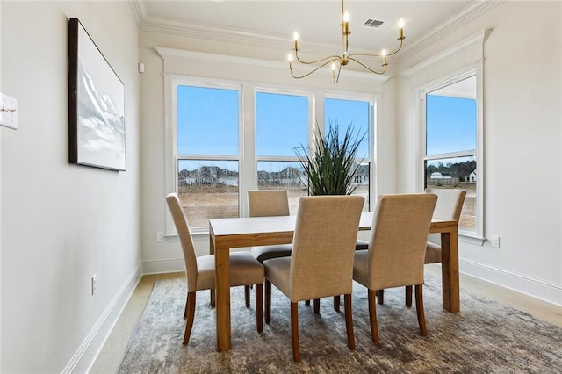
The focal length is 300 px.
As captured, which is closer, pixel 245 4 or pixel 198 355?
pixel 198 355

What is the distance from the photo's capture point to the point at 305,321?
2.21 metres

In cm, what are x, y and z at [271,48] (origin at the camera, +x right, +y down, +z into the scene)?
(-12, -180, 386)

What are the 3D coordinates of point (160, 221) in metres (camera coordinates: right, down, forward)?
(-1.41, 0.40, 3.46)

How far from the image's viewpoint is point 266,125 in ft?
13.0

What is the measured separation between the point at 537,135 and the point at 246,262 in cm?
276

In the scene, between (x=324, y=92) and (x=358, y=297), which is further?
(x=324, y=92)

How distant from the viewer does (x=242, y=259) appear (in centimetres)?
218

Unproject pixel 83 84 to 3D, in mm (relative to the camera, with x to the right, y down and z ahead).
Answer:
(-1084, -562, 1631)

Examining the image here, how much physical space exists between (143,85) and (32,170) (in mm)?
2558

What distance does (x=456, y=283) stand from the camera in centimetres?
235

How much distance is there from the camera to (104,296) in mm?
2027

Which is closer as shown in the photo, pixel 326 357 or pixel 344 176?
pixel 326 357

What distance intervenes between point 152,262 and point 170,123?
1.64 meters

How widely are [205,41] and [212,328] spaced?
319 cm

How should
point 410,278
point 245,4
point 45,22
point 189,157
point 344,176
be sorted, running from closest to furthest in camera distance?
point 45,22 → point 410,278 → point 344,176 → point 245,4 → point 189,157

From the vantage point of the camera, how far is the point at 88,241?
5.72 feet

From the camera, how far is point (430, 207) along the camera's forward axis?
1930 mm

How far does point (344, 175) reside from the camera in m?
2.41

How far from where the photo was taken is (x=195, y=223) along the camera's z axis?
3707 millimetres

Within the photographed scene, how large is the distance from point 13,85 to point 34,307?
33.0 inches

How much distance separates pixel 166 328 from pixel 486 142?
3.47 metres

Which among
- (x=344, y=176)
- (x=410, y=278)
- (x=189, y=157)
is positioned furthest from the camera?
(x=189, y=157)
